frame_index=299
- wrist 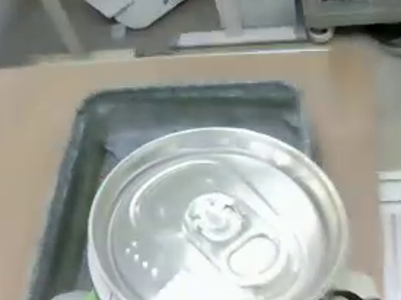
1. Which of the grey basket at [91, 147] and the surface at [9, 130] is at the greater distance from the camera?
the surface at [9, 130]
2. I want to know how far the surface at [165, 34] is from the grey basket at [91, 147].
approx. 146.3 cm
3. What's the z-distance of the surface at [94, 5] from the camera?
approx. 206.2 cm
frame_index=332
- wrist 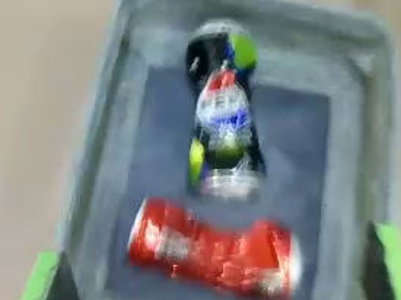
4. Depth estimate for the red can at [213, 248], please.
approx. 36.9 cm
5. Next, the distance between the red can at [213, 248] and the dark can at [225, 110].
approx. 10.2 cm
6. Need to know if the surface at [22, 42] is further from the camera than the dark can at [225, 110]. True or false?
true
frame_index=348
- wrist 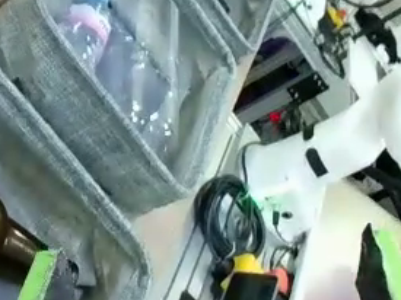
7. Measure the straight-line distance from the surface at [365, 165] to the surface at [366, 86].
approx. 137.4 cm
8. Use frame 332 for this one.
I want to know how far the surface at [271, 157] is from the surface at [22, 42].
approx. 24.6 cm
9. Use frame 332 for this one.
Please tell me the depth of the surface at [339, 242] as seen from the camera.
approx. 41.6 cm
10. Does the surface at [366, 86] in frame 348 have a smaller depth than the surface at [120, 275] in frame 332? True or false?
false
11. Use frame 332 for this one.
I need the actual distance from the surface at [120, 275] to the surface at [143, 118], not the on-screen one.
approx. 13.0 cm
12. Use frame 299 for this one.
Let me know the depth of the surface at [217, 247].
approx. 10.4 cm
